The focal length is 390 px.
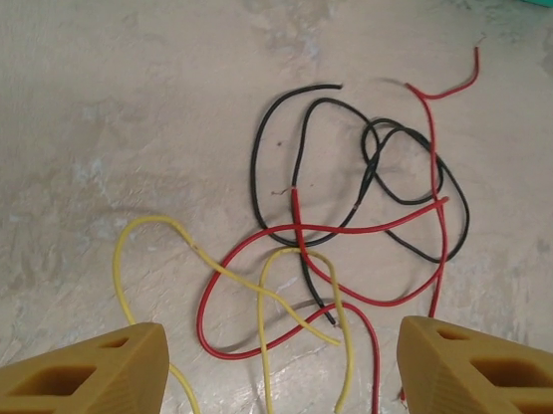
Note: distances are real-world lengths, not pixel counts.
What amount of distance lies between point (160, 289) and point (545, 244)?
1.247ft

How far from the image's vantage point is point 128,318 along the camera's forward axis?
0.197 meters

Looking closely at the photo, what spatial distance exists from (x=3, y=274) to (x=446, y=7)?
16.26 inches

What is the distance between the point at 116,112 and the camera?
0.684 ft

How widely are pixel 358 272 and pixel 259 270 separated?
7.6 cm

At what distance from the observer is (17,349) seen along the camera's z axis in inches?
6.89

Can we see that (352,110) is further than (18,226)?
Yes

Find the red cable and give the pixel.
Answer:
[359,230]

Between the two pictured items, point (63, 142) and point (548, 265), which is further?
point (548, 265)

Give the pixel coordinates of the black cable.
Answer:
(254, 158)

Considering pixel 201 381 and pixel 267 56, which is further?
pixel 267 56

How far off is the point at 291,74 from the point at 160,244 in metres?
0.146

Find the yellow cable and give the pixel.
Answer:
(161, 220)

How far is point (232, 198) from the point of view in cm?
23.4

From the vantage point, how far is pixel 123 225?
0.203 metres

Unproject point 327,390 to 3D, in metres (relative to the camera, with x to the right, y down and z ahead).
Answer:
(0.032, 0.116, 0.249)

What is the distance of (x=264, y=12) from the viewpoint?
26.4cm

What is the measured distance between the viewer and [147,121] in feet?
0.709

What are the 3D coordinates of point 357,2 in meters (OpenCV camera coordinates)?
(0.066, -0.167, 0.309)

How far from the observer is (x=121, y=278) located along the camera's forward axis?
0.654ft
